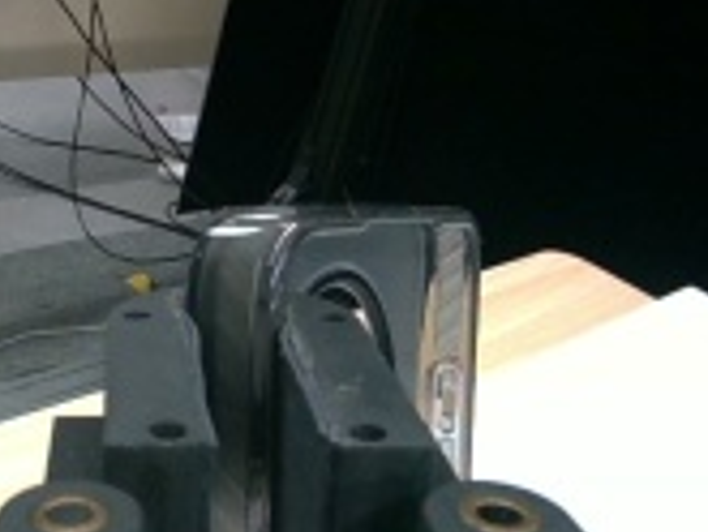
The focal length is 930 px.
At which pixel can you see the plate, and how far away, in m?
(379,293), 0.120 m

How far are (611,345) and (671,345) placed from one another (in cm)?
4.4

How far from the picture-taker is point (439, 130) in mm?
1493

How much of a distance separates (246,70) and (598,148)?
0.56 m

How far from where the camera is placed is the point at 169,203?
2068mm

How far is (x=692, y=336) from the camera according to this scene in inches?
25.20

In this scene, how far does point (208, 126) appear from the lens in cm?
159.3

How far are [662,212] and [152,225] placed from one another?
1.05 metres

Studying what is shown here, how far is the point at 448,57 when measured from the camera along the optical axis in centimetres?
146.2

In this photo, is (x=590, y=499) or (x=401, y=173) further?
(x=401, y=173)

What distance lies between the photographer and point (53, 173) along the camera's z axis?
2.05 meters

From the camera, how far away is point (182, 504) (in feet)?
0.25

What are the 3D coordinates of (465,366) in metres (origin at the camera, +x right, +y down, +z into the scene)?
(0.014, 0.014, 0.133)

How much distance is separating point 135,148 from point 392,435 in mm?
2207

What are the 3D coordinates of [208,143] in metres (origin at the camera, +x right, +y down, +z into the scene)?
(-0.255, -0.213, 1.611)

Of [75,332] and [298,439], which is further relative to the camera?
[75,332]

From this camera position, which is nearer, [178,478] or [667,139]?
[178,478]

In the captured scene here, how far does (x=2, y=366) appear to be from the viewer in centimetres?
144.1
